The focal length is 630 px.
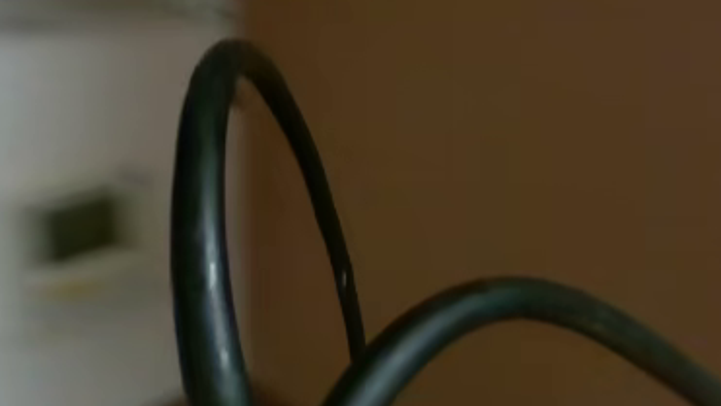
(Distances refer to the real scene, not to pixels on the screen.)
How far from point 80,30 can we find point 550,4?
320 mm

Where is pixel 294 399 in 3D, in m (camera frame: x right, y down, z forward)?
(-0.070, 0.206, 0.646)

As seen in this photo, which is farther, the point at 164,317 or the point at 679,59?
the point at 164,317

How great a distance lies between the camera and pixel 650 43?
0.38 meters

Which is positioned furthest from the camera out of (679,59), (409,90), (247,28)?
(247,28)

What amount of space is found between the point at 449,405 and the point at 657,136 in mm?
263

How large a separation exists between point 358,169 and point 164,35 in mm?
191

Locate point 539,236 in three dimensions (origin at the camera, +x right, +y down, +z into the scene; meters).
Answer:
(0.118, 0.023, 0.444)

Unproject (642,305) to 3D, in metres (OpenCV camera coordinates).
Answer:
(0.171, 0.064, 0.412)

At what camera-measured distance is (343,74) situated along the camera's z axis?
1.685 feet

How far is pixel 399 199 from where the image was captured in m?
0.51

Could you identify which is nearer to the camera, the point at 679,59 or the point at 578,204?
the point at 679,59

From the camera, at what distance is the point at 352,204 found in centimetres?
52.9

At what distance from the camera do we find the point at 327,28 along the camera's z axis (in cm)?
51.1

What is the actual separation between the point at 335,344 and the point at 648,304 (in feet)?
0.93

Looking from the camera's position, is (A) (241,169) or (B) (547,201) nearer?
(B) (547,201)

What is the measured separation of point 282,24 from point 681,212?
12.89 inches

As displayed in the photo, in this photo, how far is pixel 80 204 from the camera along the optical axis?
1.567 feet

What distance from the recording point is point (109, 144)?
1.602 ft

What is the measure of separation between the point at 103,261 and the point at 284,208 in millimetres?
176

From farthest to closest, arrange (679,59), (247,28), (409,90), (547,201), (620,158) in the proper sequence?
1. (247,28)
2. (409,90)
3. (547,201)
4. (620,158)
5. (679,59)

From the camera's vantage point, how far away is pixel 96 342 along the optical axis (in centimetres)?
53.2

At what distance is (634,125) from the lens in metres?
0.39
